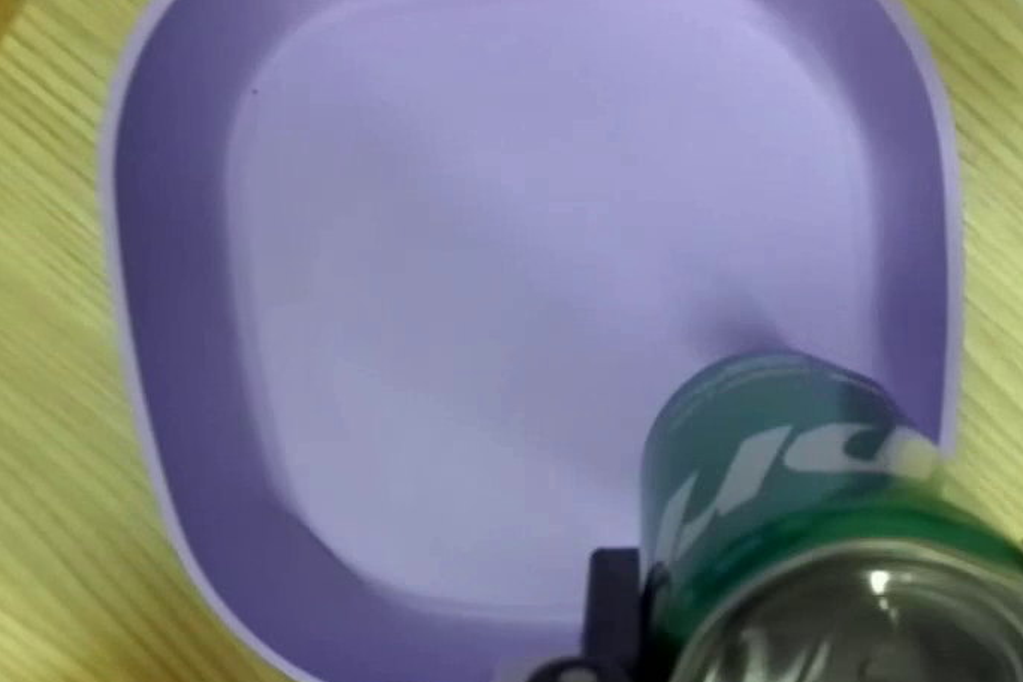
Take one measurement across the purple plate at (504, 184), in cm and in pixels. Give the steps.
Physical size ≈ 18.9 cm
Edge pixels: (127, 333), (959, 333)
Size in pixels = 959 − 127 = 832 px
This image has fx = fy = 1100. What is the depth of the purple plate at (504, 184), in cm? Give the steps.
Distance = focal length × physical size / size in pixels = 1100 × 18.9 / 832 = 25.0 cm
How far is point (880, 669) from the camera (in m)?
0.131
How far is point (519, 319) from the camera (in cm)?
26.3
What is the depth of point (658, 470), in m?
0.192
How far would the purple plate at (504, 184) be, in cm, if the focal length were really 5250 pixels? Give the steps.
Distance = focal length × physical size / size in pixels = 5250 × 18.9 / 832 = 119.3 cm
